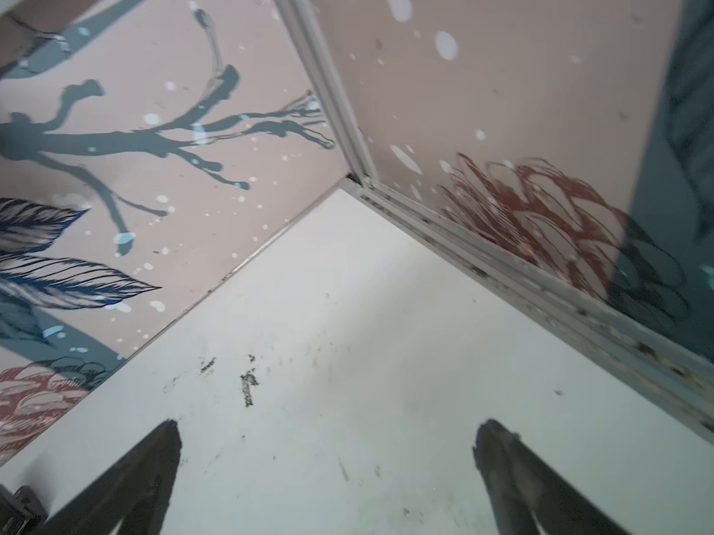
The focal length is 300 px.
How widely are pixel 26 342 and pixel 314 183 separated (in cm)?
55.4

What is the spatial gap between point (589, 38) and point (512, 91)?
6.3 cm

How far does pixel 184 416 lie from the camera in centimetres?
38.1

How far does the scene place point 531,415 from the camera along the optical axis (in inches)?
10.10

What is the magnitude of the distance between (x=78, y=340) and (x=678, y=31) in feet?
2.495

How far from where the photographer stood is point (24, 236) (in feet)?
1.275

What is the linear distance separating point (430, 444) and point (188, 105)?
509mm

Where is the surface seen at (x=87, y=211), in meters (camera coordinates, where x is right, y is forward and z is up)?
(-0.411, 0.416, 0.079)

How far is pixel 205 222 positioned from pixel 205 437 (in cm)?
32.7

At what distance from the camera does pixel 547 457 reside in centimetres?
23.8

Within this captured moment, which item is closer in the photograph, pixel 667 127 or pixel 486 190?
pixel 667 127

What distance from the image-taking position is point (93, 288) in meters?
0.464

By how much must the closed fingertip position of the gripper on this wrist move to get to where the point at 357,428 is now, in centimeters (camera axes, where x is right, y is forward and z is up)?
(0.8, 20.2, -9.8)

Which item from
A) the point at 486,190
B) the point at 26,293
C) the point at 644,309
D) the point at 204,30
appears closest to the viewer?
the point at 644,309

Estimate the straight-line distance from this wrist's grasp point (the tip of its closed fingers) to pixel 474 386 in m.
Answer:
0.226

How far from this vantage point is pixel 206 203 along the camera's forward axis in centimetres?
50.1

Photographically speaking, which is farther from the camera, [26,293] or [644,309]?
[26,293]

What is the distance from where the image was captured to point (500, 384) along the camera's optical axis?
0.277 m

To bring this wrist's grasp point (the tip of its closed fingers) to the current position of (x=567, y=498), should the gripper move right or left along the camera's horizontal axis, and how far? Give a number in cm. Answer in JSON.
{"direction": "right", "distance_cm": 5.4}

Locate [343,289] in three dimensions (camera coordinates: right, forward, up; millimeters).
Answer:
(-21, 413, -28)

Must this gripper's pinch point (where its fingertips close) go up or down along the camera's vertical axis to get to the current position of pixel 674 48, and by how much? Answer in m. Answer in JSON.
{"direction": "up", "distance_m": 0.154}

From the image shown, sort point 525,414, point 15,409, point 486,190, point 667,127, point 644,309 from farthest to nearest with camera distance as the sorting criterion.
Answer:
point 15,409 → point 486,190 → point 644,309 → point 525,414 → point 667,127

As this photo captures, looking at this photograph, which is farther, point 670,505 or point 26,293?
point 26,293

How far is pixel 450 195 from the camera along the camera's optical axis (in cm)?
42.9

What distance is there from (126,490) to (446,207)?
461 millimetres

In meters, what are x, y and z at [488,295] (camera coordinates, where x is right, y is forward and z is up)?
(0.136, 0.331, -0.028)

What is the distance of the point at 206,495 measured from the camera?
0.309 metres
